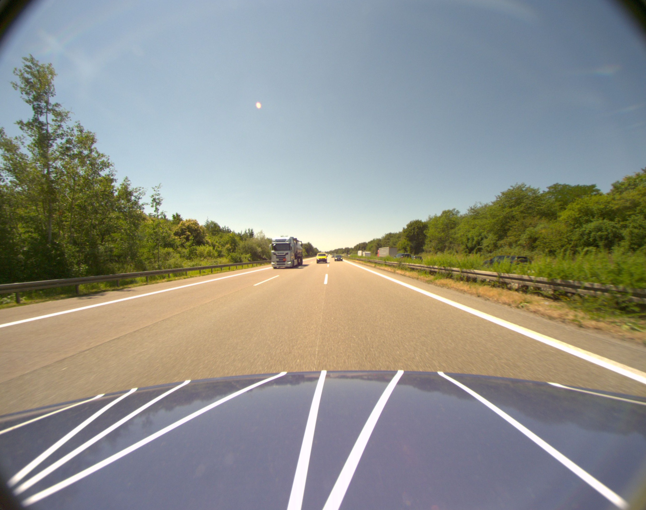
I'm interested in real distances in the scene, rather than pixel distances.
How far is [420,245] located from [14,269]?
7771cm

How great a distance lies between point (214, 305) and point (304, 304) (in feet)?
10.4

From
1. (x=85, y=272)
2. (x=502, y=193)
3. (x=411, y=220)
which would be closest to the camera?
(x=85, y=272)

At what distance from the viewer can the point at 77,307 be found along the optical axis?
8.17 metres

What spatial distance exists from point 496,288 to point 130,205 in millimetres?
25250

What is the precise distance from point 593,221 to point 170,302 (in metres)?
39.5

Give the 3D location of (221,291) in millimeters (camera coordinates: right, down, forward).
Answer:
(-4982, 1649, 10982)

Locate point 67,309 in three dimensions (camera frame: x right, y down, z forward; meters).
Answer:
(-8.84, 1.78, 7.81)

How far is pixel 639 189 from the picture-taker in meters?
21.2

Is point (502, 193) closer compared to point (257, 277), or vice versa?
point (257, 277)

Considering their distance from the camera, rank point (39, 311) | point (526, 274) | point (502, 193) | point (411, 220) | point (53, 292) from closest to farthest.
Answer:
point (526, 274) → point (39, 311) → point (53, 292) → point (502, 193) → point (411, 220)

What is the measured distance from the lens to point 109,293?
433 inches

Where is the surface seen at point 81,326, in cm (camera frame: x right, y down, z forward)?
(-614, 175, 574)

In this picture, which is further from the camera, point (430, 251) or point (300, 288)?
point (430, 251)

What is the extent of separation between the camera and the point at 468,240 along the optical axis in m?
47.1

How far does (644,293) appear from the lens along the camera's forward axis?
14.3 ft

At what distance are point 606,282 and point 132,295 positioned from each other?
16172mm

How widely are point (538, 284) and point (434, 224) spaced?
6025 centimetres

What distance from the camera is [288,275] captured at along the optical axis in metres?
18.4

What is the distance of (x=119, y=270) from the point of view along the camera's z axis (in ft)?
53.6

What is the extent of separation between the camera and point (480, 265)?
9.94 m

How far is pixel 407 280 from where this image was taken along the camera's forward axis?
13854mm

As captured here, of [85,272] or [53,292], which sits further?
[85,272]
